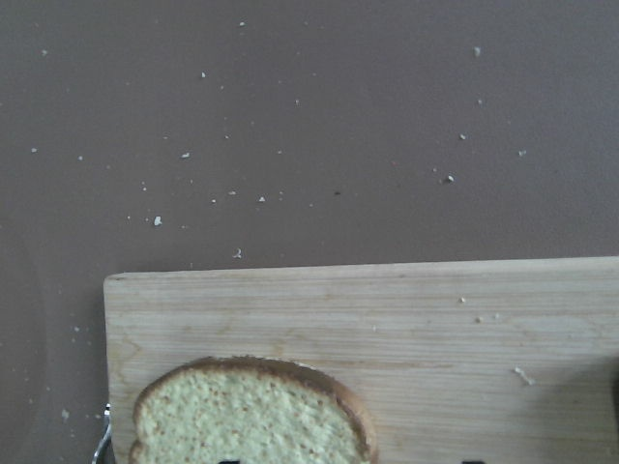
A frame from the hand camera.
Given pixel <97, 41> and pixel <569, 166>, the farther one from the lens is pixel <97, 41>.
Ranking pixel <292, 436> and pixel <30, 436> by depth, the farther comes out as pixel <30, 436>.
Along the camera's viewing axis, pixel <309, 184> is 21.0 centimetres out.
The distance from the camera to pixel <540, 433> is 16.6 centimetres.
From the lens, pixel <503, 342> is about 17.0 centimetres away.
